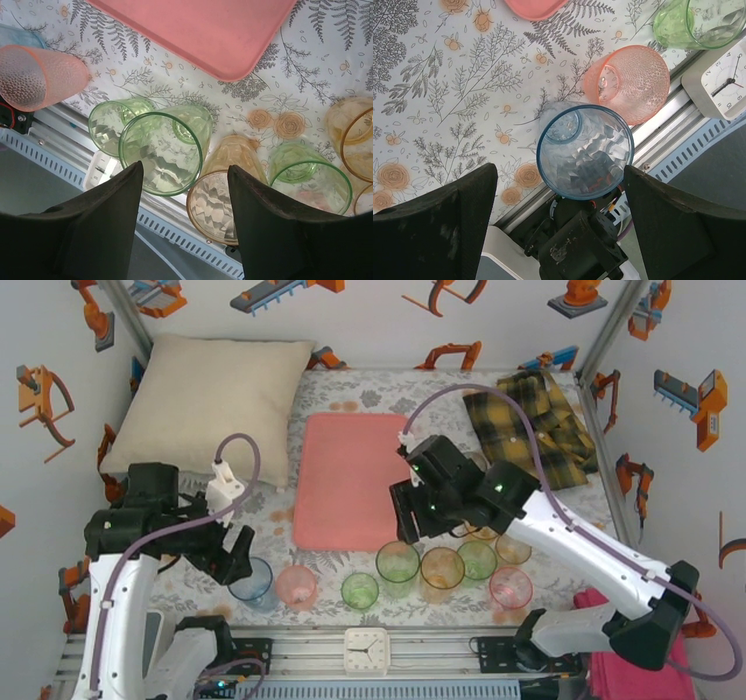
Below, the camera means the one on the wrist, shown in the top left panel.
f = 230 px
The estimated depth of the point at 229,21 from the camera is 285 millimetres.
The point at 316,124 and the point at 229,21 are 175 millimetres apart.
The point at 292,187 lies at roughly 340 millimetres from the camera.
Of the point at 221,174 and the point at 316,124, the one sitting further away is the point at 316,124.
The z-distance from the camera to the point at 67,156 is 415 millimetres.
